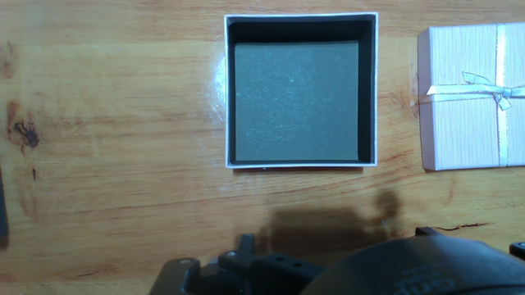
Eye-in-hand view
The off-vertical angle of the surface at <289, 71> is 89 degrees.
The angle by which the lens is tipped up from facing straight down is 1 degree.
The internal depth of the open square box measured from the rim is 3 inches.
